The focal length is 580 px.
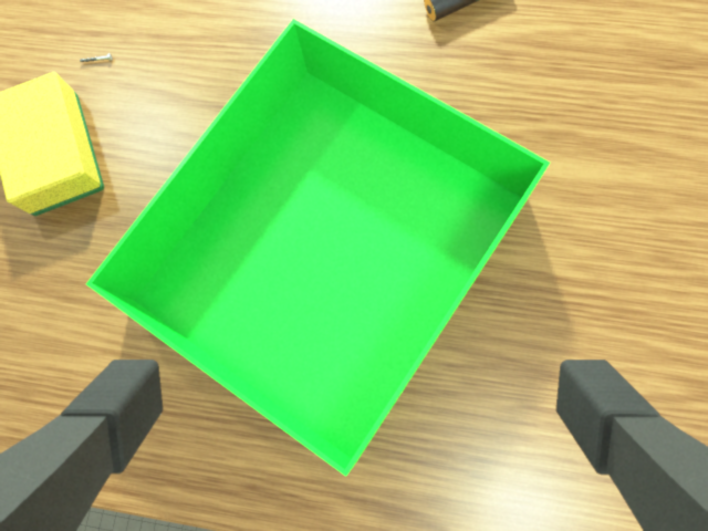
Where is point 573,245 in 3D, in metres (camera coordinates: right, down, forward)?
(0.161, -0.015, 0.423)

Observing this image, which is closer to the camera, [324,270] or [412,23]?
[324,270]

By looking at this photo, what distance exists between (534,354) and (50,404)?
0.353m

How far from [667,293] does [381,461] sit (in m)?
0.234

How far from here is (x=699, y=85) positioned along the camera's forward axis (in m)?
0.445

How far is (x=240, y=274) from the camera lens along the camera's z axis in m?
0.433

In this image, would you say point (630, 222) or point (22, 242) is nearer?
point (630, 222)

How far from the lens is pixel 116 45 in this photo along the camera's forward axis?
1.620 feet

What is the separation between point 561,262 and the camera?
16.54 inches

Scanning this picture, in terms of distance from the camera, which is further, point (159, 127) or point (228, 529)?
point (159, 127)

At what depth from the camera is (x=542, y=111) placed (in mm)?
450

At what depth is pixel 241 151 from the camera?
448mm

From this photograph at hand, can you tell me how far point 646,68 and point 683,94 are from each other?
0.034m

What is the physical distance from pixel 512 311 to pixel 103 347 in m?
0.303

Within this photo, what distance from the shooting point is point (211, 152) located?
411mm

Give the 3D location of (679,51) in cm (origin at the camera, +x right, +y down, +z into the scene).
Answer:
(25.6, -16.8, 45.3)

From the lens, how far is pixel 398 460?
0.396 metres
